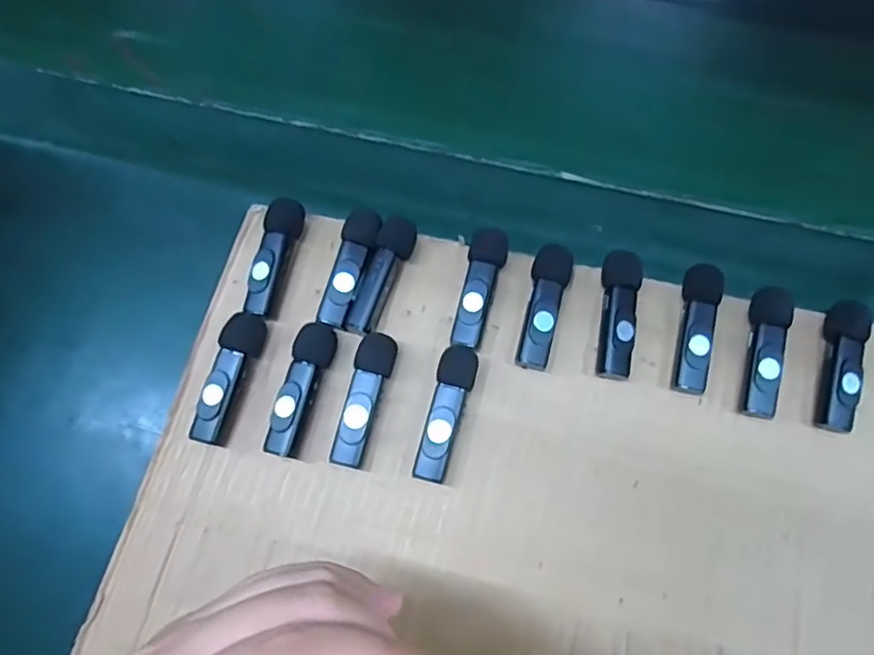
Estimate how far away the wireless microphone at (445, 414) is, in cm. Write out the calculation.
Edges: (462, 345), (429, 481)
Physical span across the view: about 6.7 cm
Apparent span = sqrt((462 - 429)^2 + (481 - 345)^2) = 140 px
Focal length: about 580 px
Depth = focal length * physical span / apparent span = 580 * 6.7 / 140 = 27.8 cm
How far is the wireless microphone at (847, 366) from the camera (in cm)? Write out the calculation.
Edges: (851, 300), (831, 431)
Physical span across the view: about 6.4 cm
Apparent span = sqrt((851 - 831)^2 + (431 - 300)^2) = 133 px
Depth = focal length * physical span / apparent span = 580 * 6.4 / 133 = 27.9 cm
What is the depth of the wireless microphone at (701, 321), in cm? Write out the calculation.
Edges: (707, 263), (683, 392)
Physical span across the view: about 6.5 cm
Apparent span = sqrt((707 - 683)^2 + (392 - 263)^2) = 131 px
Depth = focal length * physical span / apparent span = 580 * 6.5 / 131 = 28.8 cm
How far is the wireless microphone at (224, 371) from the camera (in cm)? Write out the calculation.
Edges: (252, 314), (201, 442)
Physical span across the view: about 6.8 cm
Apparent span = sqrt((252 - 201)^2 + (442 - 314)^2) = 138 px
Depth = focal length * physical span / apparent span = 580 * 6.8 / 138 = 28.6 cm
